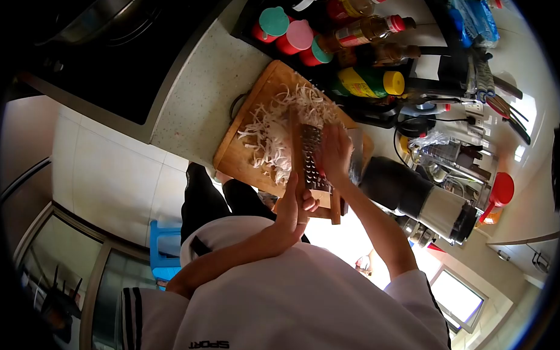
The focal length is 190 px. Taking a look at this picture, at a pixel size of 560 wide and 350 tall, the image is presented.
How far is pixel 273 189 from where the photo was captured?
1.725ft

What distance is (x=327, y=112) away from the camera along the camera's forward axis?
497 millimetres

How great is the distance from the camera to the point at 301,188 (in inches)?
14.22

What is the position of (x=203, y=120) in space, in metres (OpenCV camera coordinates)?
(-0.185, -0.132, 0.413)

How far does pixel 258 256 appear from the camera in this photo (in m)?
0.285

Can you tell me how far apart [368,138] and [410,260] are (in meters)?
0.463

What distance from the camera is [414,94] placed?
300 millimetres

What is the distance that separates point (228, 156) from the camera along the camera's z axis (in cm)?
44.5

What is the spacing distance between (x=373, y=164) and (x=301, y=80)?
0.438 meters

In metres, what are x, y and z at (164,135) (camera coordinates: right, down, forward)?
(-0.283, -0.094, 0.384)

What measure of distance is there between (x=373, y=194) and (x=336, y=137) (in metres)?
0.425

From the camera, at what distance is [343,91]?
47.1cm

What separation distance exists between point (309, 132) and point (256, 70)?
0.681 ft

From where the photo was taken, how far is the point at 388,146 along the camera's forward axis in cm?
74.9

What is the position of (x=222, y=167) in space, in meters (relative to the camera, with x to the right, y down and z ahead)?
(-0.145, -0.017, 0.452)

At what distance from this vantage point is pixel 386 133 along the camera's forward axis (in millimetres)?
724

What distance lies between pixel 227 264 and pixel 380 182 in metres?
0.572
